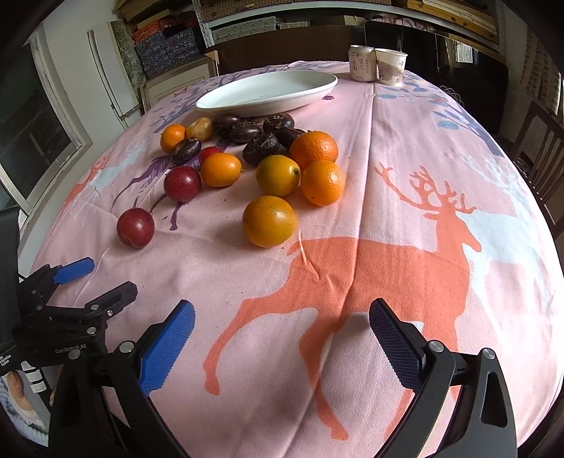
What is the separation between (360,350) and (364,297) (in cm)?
3.3

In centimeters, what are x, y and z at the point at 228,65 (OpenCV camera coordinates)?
(-32.9, -105.6, 96.4)

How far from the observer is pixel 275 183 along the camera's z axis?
17.0 centimetres

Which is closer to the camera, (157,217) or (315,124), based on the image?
(157,217)

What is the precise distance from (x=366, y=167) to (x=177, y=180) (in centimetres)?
18.3

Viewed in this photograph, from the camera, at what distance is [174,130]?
25.9 centimetres

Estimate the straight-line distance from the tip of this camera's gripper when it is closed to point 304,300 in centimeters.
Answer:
1.2

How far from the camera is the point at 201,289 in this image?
14.4 cm

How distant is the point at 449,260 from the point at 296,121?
0.838 ft

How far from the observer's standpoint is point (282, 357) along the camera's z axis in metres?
0.11

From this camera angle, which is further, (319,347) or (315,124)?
(315,124)

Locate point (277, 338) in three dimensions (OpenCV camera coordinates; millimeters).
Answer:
(-4, 57, 117)

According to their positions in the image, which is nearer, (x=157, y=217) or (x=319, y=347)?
(x=319, y=347)

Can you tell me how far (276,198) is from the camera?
14.6 cm

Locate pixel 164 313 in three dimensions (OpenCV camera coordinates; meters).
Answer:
(-0.087, 0.053, 0.135)

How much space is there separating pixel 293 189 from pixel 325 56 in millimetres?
1202

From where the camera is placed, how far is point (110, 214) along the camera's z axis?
9.19 inches

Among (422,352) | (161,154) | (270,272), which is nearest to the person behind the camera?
(422,352)

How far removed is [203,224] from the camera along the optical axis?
0.18 metres

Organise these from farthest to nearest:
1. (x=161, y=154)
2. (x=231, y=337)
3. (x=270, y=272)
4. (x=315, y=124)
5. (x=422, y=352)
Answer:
(x=161, y=154) → (x=315, y=124) → (x=270, y=272) → (x=231, y=337) → (x=422, y=352)

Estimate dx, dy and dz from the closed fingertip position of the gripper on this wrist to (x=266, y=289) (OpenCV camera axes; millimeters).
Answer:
(-12, -5, 9)

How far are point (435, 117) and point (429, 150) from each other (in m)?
0.11

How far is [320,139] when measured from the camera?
17.1 centimetres

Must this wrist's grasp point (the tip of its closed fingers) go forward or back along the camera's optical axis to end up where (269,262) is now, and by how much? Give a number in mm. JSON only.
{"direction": "forward", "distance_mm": 21}

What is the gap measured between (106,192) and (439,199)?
0.47 metres

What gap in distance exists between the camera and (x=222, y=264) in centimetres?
15.5

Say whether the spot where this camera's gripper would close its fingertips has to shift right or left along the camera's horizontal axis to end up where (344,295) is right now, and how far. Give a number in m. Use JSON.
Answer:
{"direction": "right", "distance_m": 0.037}
